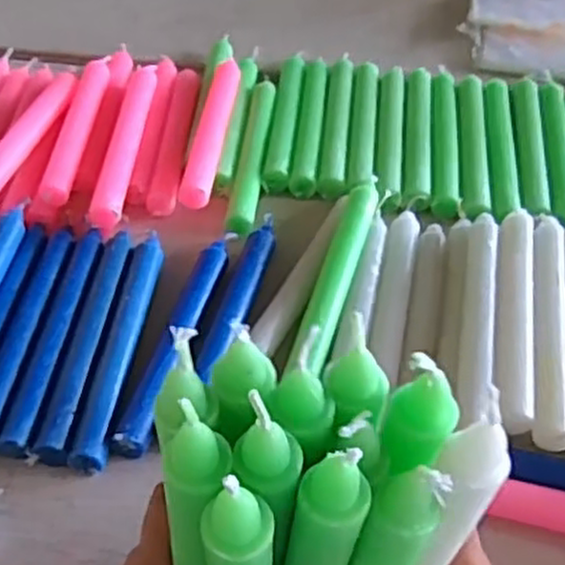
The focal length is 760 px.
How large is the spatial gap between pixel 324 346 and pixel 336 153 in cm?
21.9

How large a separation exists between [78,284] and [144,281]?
0.155 feet

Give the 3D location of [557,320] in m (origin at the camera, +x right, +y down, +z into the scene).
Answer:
(0.179, 0.026, 0.510)

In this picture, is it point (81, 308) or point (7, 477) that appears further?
point (81, 308)

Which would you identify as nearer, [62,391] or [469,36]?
[62,391]

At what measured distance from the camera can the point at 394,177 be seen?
643mm

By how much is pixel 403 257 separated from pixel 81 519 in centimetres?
30.0

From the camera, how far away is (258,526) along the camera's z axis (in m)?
0.223

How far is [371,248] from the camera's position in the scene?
1.901 feet

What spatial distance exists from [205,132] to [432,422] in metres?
0.456

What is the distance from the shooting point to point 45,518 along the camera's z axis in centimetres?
42.0

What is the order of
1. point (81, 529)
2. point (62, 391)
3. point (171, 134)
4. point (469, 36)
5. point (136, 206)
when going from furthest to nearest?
point (469, 36), point (171, 134), point (136, 206), point (62, 391), point (81, 529)

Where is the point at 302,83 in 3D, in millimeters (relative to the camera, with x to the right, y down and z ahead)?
(17, -186, 747)

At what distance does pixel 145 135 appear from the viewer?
0.660m

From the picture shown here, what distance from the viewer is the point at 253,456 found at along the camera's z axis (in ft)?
0.768

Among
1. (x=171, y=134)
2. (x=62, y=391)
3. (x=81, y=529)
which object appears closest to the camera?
(x=81, y=529)

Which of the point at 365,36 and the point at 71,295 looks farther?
the point at 365,36

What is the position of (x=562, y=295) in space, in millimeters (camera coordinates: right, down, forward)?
(187, 10, 527)

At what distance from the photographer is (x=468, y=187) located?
0.638 meters

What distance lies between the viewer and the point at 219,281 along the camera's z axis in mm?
548

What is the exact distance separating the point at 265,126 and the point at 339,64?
0.447ft

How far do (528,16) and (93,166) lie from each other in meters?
0.500

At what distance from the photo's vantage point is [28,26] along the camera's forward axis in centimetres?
88.1
